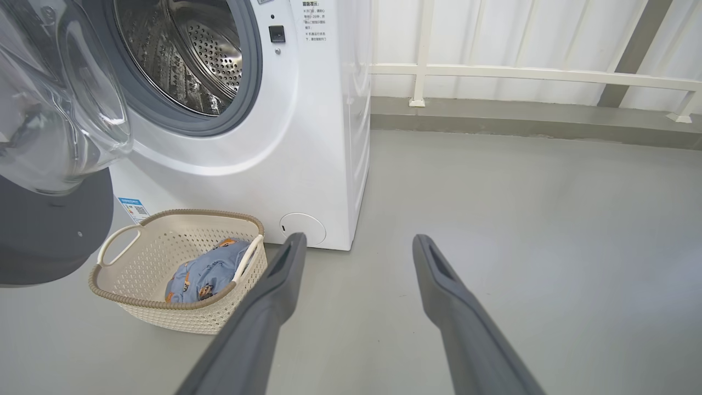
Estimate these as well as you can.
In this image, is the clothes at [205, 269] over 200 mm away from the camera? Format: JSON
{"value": true}
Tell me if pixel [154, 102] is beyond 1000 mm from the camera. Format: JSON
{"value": false}
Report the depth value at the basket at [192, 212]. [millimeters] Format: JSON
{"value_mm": 587}
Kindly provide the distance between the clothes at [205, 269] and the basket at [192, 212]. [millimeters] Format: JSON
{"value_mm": 168}
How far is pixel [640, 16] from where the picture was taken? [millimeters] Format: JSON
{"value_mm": 886}
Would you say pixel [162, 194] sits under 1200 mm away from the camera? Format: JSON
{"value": true}
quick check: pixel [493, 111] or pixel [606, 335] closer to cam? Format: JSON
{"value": "pixel [606, 335]"}
